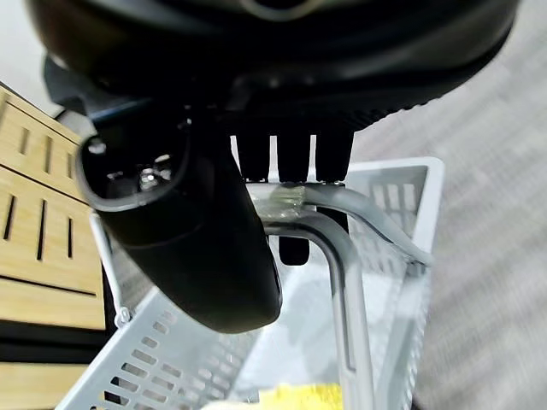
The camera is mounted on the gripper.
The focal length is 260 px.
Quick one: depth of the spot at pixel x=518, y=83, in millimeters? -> 660
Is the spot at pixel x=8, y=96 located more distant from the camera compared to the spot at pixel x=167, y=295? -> Yep.
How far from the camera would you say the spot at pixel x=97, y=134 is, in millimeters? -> 60
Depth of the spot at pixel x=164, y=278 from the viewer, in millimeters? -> 71
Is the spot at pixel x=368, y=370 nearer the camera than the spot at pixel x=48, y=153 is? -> Yep.
